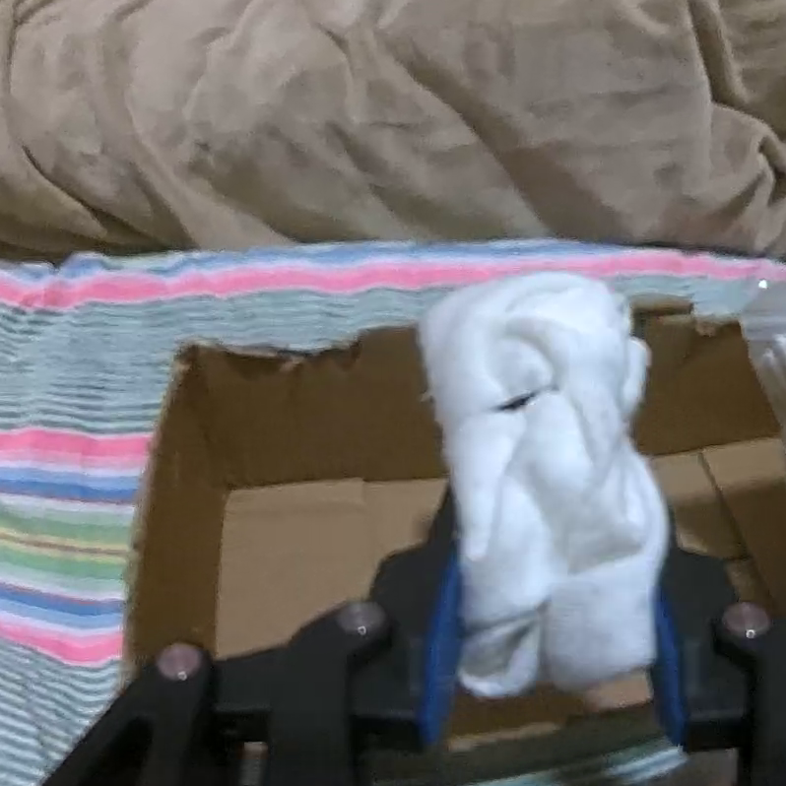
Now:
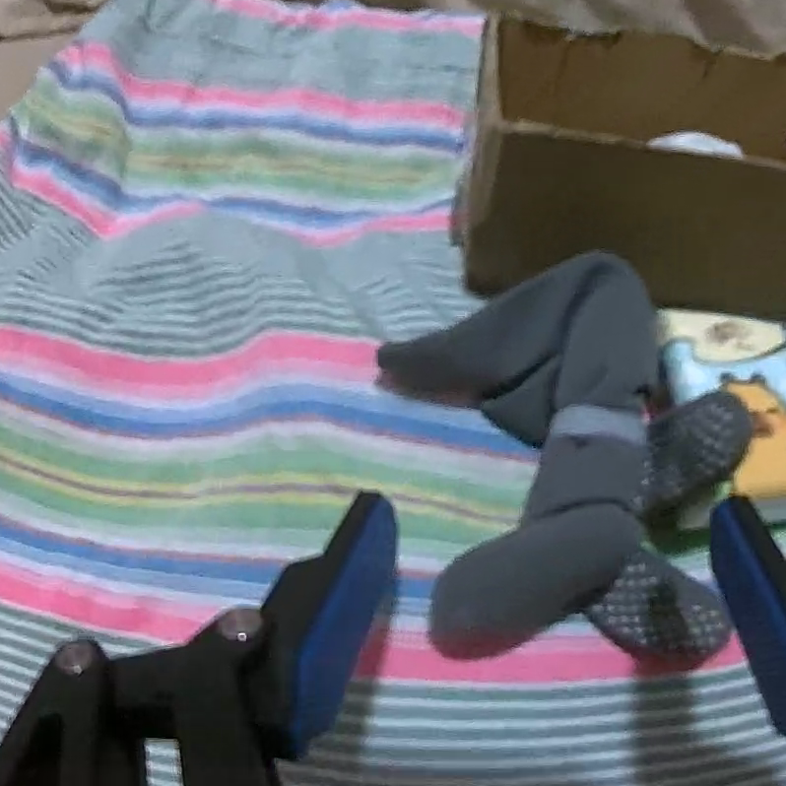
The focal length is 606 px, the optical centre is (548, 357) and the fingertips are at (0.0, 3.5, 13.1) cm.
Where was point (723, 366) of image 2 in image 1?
out of view
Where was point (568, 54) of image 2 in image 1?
[299, 383]
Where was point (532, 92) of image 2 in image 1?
[266, 431]
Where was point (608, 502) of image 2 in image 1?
out of view
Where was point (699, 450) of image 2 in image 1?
out of view
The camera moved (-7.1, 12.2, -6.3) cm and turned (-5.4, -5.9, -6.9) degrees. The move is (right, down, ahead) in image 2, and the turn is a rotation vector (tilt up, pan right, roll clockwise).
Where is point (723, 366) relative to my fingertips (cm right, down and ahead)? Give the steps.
Match in image 1: out of view, so can't triangulate
Depth ≈ 16.8 cm
Right of the camera ≈ 5.0 cm
Down from the camera ≈ 0.3 cm
Offset = (right, down, depth) - fingertips = (5.0, 0.3, 16.8) - (0.0, 3.5, 13.1) = (5.0, -3.2, 3.7) cm
Between the fingers? no
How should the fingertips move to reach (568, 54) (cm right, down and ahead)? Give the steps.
Match in image 1: (299, 383)
Lens distortion: too large to triangulate
Depth ≈ 25.3 cm
Right of the camera ≈ 0.9 cm
Down from the camera ≈ -13.9 cm
Offset = (right, down, depth) - fingertips = (0.9, -13.9, 25.3) - (0.0, 3.5, 13.1) = (0.9, -17.4, 12.2) cm
Between the fingers? no
